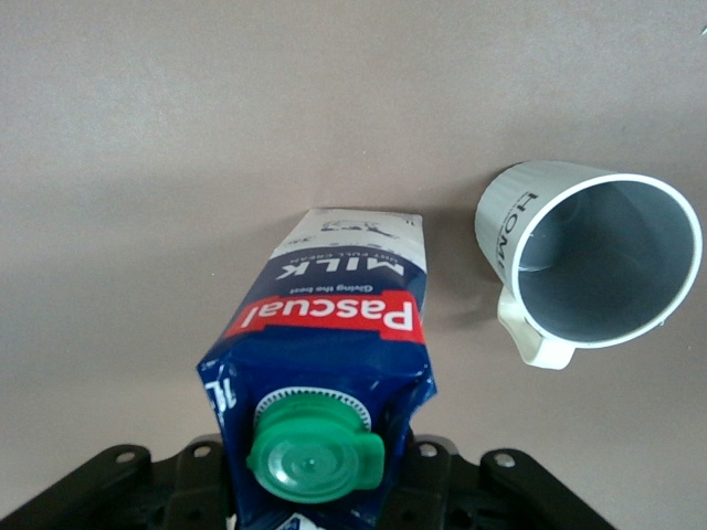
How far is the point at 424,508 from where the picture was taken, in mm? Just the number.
86
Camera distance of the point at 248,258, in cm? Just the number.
29.9
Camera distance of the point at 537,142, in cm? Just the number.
26.4
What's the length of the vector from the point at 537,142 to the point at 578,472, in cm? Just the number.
26.8
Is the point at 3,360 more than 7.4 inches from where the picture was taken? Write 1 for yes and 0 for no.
1
